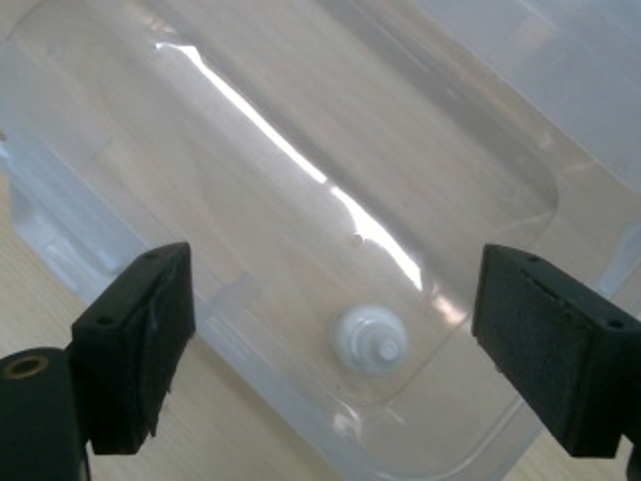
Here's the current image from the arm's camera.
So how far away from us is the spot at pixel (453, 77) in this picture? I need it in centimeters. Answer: Relative to the camera, the spot at pixel (453, 77) sits at a depth of 25.9 cm.
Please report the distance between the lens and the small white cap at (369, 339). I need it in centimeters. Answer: The range from the camera to the small white cap at (369, 339) is 23.7 cm.
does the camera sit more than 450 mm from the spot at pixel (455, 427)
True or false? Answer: false
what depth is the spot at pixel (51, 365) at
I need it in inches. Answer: From the lens, the spot at pixel (51, 365) is about 2.4 in away.
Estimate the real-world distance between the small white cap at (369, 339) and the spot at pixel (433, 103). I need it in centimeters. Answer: Straight-line distance, the small white cap at (369, 339) to the spot at pixel (433, 103): 14.0 cm.
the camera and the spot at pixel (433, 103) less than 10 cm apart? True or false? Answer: false
